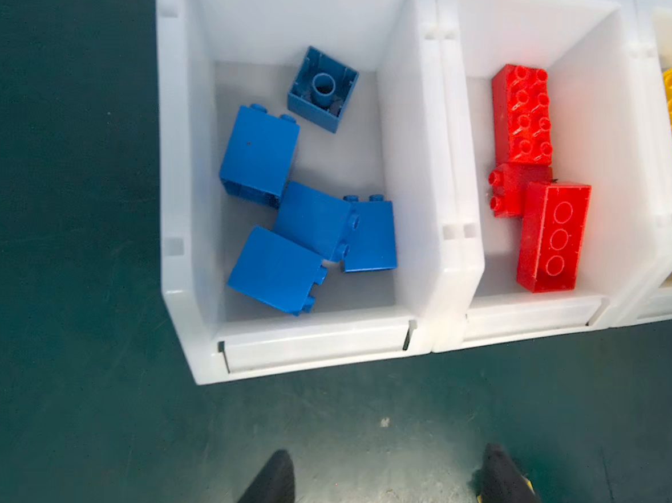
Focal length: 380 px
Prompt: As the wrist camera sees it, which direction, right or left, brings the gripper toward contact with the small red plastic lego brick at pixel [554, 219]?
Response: right

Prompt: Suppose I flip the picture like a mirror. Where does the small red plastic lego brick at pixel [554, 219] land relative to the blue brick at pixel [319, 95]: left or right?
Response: left

